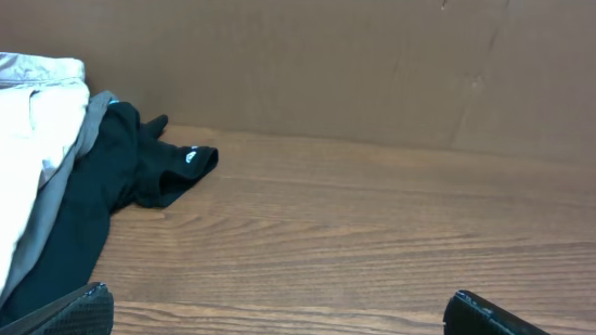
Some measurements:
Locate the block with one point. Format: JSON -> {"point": null}
what depth is the brown cardboard wall at 367,59 at
Use centimeters. Format: JSON -> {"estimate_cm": 57.1}
